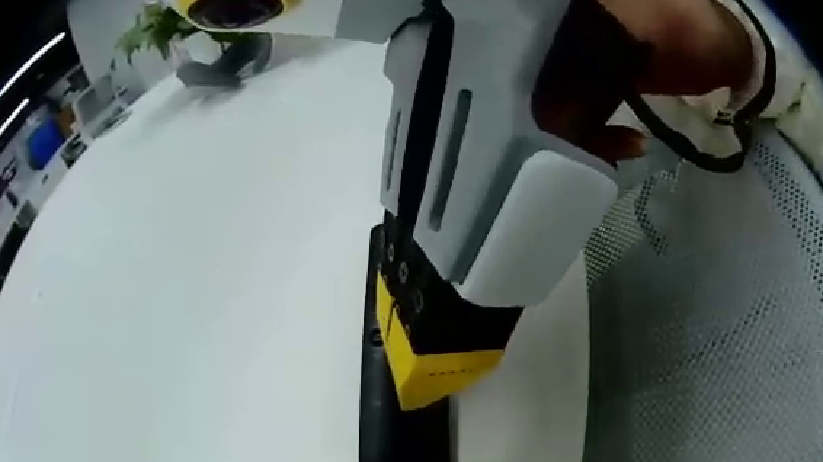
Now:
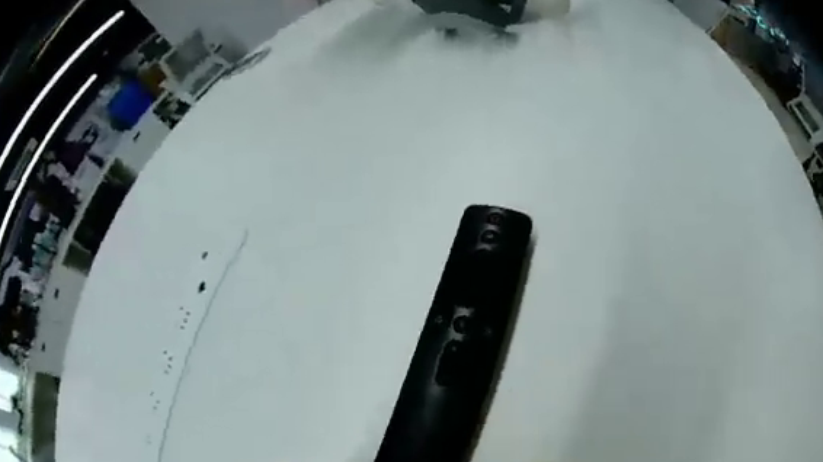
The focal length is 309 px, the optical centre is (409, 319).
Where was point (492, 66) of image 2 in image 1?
[198, 120]
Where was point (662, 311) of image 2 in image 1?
[183, 250]
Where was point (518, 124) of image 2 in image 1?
[175, 162]
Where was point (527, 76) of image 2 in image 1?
[210, 121]
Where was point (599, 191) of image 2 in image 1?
[186, 189]
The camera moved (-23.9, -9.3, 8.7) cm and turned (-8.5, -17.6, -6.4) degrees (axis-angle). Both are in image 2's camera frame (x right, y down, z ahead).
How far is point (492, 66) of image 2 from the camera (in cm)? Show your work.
Match in image 1: (198, 120)
Lens distortion: too large to triangulate
Depth by eye ≈ 21.1 cm
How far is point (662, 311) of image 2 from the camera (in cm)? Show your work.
Match in image 1: (183, 250)
Lens distortion: too large to triangulate
Depth by eye ≈ 12.7 cm
